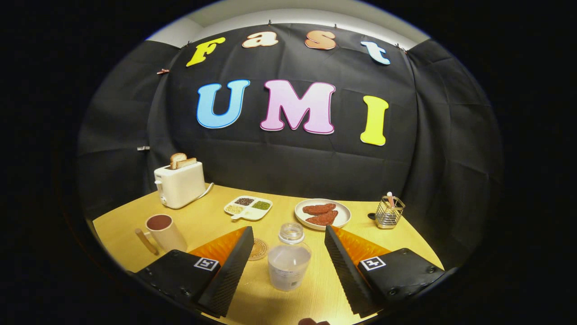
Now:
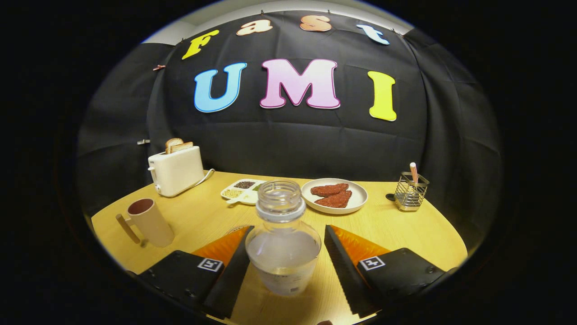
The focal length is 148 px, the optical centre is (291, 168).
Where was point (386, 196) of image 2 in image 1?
[368, 215]
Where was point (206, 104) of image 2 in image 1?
[209, 120]
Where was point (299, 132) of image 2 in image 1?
[295, 154]
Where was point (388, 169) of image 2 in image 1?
[374, 189]
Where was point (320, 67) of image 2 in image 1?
[319, 91]
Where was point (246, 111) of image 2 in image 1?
[247, 130]
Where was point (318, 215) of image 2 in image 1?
[308, 231]
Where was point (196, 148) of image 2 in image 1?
[199, 164]
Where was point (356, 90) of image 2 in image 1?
[350, 115]
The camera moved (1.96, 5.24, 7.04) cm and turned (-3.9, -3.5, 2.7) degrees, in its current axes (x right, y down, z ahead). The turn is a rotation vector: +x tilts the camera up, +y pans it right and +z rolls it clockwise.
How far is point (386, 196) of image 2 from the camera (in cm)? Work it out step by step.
Same point in image 1: (368, 215)
Lens distortion: too large to triangulate
Estimated depth: about 40.5 cm
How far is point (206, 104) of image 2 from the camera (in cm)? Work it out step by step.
Same point in image 1: (209, 120)
Lens distortion: too large to triangulate
Estimated depth: about 60.8 cm
